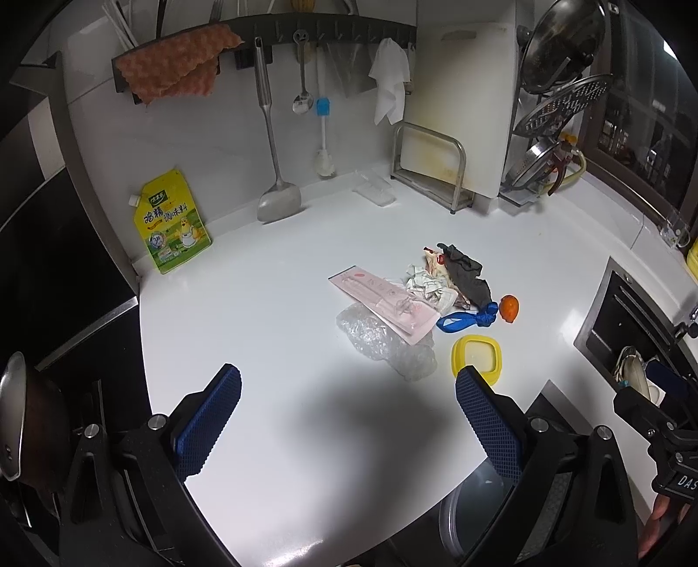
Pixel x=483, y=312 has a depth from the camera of 34.2 cm.
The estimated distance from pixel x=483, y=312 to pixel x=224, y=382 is 34.6 cm.
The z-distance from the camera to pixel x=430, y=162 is 54.3 cm.
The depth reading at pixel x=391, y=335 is 31.1 cm.
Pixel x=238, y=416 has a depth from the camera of 27.4 cm.
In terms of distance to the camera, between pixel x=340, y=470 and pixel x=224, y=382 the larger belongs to pixel x=340, y=470.
